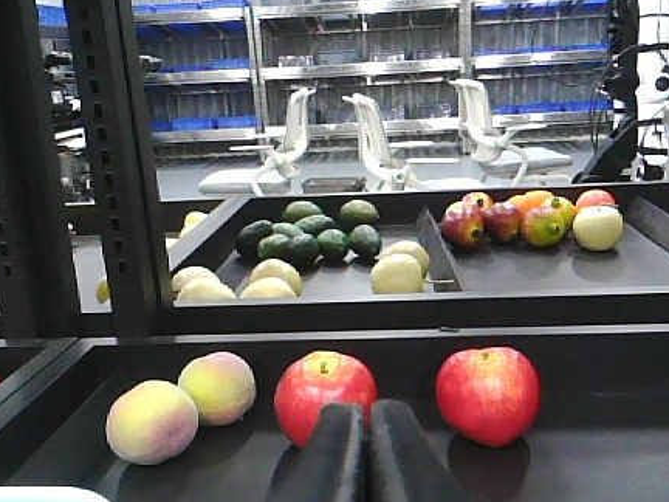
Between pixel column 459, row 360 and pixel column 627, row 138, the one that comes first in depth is pixel column 459, row 360.
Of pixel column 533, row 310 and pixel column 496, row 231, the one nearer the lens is pixel column 533, row 310.
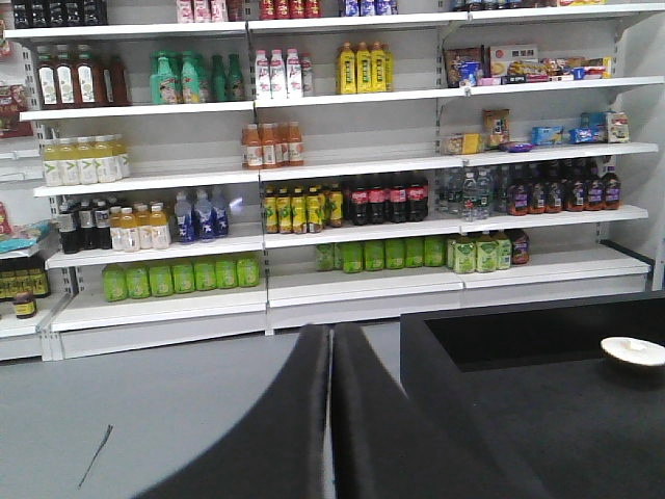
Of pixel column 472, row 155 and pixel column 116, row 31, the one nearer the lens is pixel column 116, row 31.
